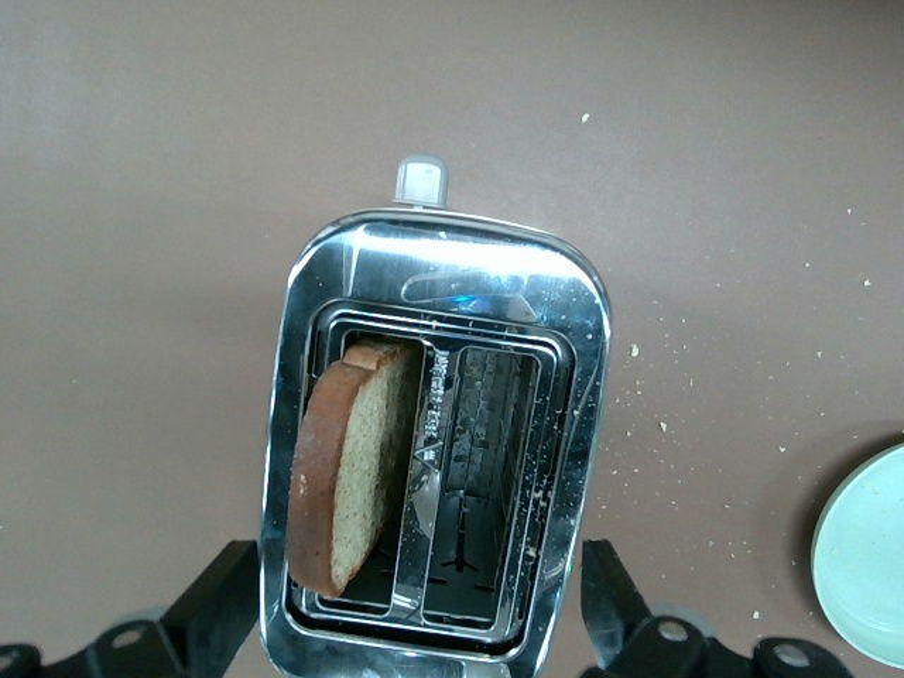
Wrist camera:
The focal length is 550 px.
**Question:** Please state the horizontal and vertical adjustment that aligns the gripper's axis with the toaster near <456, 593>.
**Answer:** right by 1.0 centimeters, down by 7.8 centimeters

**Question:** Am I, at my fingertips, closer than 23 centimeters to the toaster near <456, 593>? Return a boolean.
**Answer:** true

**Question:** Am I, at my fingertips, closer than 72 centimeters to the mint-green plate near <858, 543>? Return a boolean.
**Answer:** true

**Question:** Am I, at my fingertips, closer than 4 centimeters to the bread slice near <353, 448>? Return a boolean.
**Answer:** false

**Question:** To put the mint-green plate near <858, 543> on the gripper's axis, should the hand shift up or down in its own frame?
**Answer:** down

